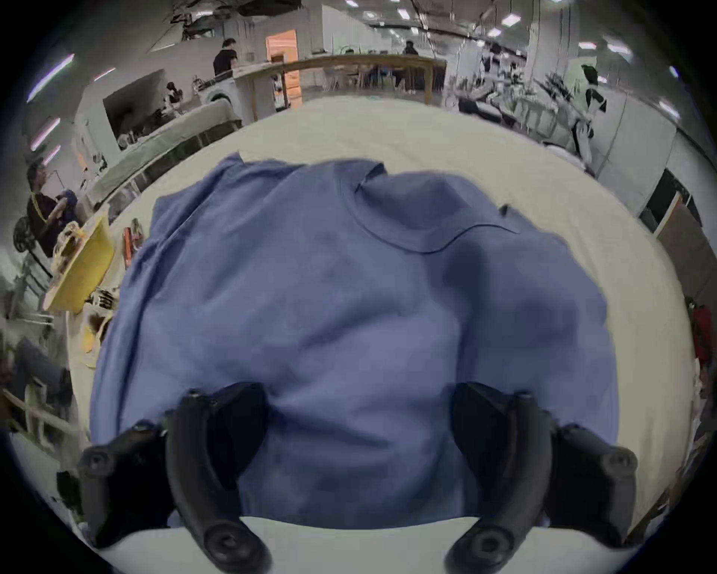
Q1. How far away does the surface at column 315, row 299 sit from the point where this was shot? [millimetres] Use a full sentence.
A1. The surface at column 315, row 299 has a depth from the camera of 115 mm.

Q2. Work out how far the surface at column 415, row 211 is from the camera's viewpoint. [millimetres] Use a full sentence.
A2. The range from the camera to the surface at column 415, row 211 is 141 mm.

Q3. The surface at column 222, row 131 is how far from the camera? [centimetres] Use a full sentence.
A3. The z-distance from the camera to the surface at column 222, row 131 is 109.5 cm.

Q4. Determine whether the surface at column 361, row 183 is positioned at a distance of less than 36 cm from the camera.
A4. Yes.

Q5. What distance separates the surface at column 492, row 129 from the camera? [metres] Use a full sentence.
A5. The distance between the lens and the surface at column 492, row 129 is 0.459 m.

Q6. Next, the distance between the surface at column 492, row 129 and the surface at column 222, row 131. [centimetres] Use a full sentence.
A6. distance from the surface at column 492, row 129 to the surface at column 222, row 131 is roughly 171.8 cm

